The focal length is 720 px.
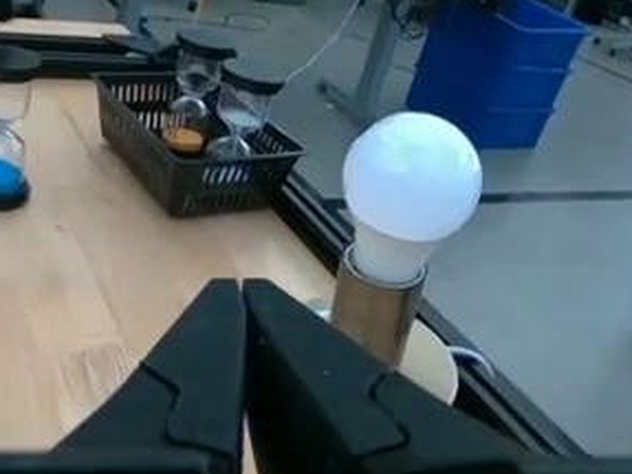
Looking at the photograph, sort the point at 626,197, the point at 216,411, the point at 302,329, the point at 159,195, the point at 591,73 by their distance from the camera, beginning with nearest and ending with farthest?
the point at 216,411 < the point at 302,329 < the point at 159,195 < the point at 626,197 < the point at 591,73

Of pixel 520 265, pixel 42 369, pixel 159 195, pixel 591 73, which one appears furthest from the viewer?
pixel 591 73

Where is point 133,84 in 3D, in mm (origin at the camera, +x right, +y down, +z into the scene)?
(-152, -127, 574)

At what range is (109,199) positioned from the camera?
1.624 ft

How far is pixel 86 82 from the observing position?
67.1cm

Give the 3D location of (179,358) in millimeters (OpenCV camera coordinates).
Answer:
(-15, 13, 77)

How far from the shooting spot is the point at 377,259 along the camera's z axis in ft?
1.10

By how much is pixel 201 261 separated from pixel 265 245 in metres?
0.06

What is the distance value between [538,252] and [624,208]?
763 millimetres

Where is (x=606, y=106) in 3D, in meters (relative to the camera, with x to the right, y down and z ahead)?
(1.644, -0.765, 4.492)

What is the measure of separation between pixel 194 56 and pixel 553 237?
7.925 ft

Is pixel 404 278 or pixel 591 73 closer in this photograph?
pixel 404 278

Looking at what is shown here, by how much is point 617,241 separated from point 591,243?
4.93 inches

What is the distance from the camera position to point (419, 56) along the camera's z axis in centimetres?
346.1

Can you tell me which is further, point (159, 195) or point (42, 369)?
point (159, 195)

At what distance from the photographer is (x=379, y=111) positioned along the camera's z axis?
3.33 meters

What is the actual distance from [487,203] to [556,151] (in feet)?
2.97

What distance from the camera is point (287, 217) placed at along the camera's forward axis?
538mm

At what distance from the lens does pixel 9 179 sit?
0.45m

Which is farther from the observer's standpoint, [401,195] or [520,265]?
[520,265]

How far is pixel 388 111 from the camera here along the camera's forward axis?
3356mm

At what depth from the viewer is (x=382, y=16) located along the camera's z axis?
3.05 metres

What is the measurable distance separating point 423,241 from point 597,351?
204.0 cm
